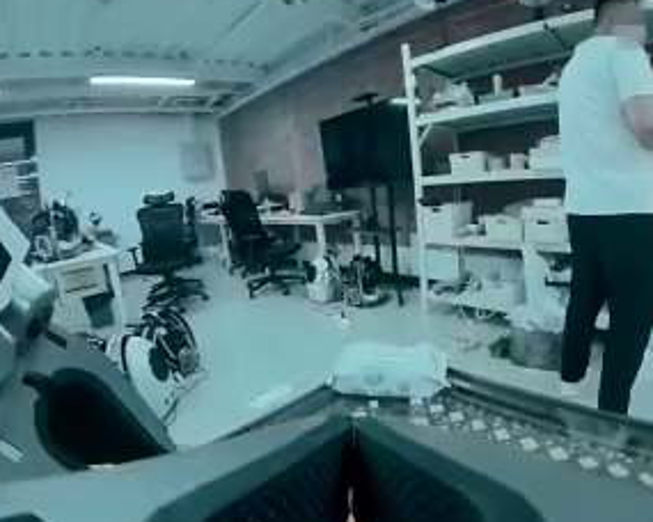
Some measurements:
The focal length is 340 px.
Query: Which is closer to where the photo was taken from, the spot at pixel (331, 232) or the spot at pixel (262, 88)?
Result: The closer one is the spot at pixel (331, 232).
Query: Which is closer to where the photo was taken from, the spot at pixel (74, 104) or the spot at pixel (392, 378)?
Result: The closer one is the spot at pixel (392, 378).
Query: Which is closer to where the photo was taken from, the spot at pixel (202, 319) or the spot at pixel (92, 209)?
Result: The closer one is the spot at pixel (202, 319).
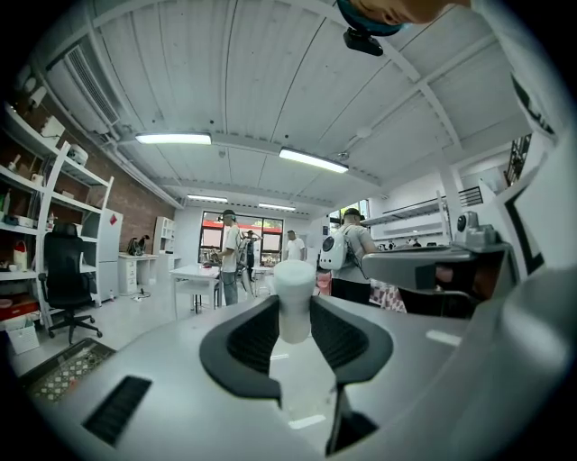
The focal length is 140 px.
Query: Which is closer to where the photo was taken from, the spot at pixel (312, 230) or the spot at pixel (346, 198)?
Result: The closer one is the spot at pixel (346, 198).
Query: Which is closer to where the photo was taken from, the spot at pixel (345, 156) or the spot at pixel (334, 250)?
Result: The closer one is the spot at pixel (334, 250).
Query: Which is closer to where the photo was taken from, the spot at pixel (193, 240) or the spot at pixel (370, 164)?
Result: The closer one is the spot at pixel (370, 164).
